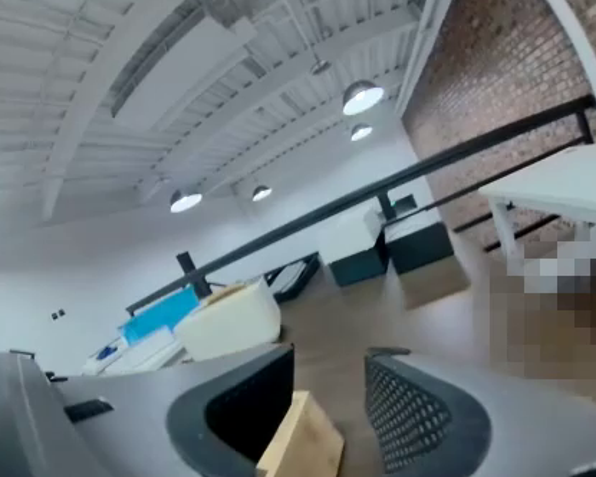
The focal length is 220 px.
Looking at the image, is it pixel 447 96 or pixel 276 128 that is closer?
pixel 447 96

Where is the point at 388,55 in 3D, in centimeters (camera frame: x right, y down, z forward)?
(158.0, -346.5, 309.7)

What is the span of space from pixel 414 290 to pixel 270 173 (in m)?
7.019

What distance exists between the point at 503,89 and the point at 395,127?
460.8 cm

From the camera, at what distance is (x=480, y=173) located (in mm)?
2543

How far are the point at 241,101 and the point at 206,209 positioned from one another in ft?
12.657

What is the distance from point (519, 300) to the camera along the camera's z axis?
7.50 inches

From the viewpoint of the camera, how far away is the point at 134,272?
12.516 ft

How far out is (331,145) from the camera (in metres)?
6.159

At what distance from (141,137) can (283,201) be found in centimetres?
466.8

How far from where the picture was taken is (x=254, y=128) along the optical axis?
171.97 inches

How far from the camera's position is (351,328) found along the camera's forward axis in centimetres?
37.4

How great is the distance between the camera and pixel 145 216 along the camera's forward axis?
4386 millimetres

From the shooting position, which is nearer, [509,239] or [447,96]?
[509,239]

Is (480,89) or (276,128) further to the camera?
(276,128)

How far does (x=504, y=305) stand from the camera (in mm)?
203

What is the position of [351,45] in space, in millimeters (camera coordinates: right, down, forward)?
(618, -2563, 2230)
